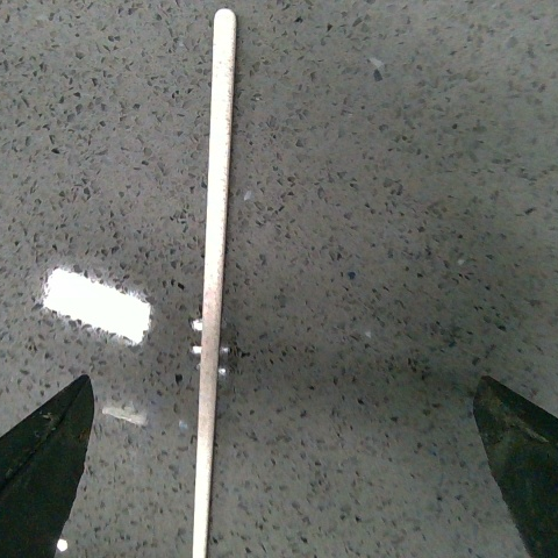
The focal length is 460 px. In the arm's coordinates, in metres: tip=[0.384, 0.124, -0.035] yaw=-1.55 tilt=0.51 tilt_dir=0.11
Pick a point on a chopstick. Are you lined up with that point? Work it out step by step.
Chopstick: at (214, 257)
Going straight down, the gripper lands at: (267, 345)
Gap right in the picture ~ -0.018 m
Gap up in the picture ~ 0.029 m
Picture right, in the arm's axes = (cos(yaw), sin(yaw)) = (cos(-1.55), sin(-1.55)) = (0.021, -1.000)
Picture up, in the arm's axes = (-sin(yaw), cos(yaw)) = (1.000, 0.021)
Move = gap right * picture right + gap up * picture up = -0.018 * (0.021, -1.000) + 0.029 * (1.000, 0.021) = (0.029, 0.019) m
Target = tip + move = (0.384, 0.124) + (0.029, 0.019) = (0.413, 0.143) m
Distance to move = sqrt(0.029**2 + 0.019**2) = 0.035 m
Lined up (within 0.02 m)? 0.035 >= 0.02, so no
